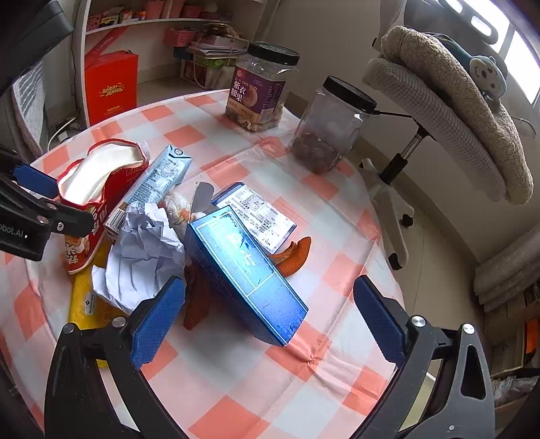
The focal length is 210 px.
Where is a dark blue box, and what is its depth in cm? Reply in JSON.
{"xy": [250, 270], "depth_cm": 14.4}
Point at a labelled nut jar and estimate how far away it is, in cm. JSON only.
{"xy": [260, 91], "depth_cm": 30.5}
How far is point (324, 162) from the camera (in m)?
0.349
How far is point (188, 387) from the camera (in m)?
0.129
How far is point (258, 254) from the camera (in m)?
0.154
